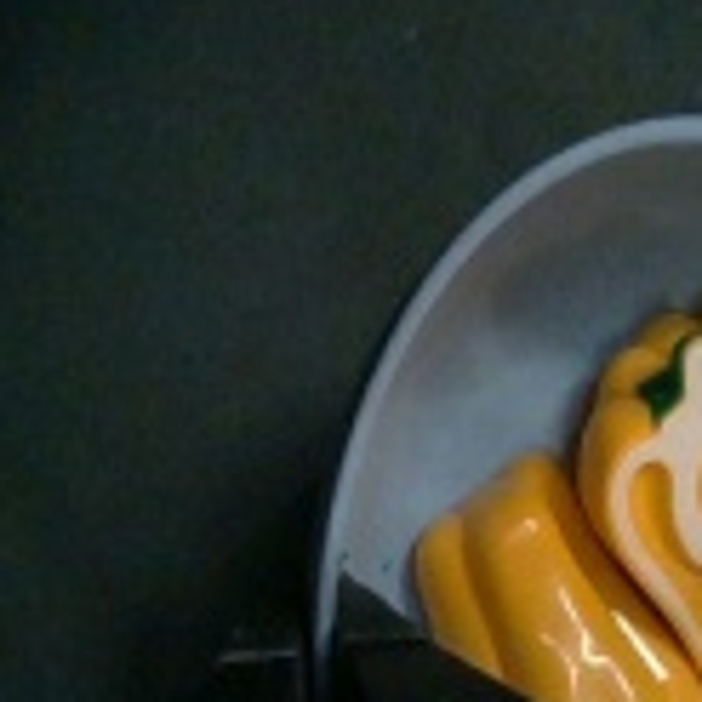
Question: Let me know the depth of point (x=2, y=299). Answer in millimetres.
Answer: I'd estimate 205 millimetres.

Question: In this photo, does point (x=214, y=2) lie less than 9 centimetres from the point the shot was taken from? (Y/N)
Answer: N

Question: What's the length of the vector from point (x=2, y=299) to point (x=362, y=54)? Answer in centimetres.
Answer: ~9.5 centimetres

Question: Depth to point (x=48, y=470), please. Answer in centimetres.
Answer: Roughly 20.2 centimetres.

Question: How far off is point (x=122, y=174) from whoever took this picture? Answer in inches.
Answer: About 8.3 inches from the camera.

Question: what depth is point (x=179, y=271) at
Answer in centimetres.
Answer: Roughly 21.0 centimetres.

